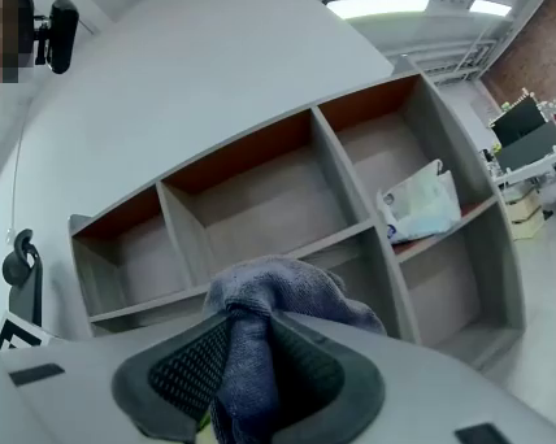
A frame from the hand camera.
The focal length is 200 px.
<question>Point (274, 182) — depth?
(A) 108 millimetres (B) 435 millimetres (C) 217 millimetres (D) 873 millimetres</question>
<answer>(B) 435 millimetres</answer>
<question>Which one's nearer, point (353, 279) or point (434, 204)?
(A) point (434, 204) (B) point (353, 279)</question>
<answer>(A) point (434, 204)</answer>
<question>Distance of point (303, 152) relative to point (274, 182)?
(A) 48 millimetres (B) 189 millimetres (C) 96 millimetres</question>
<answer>(C) 96 millimetres</answer>
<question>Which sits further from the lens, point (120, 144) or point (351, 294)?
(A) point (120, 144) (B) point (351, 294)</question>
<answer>(A) point (120, 144)</answer>
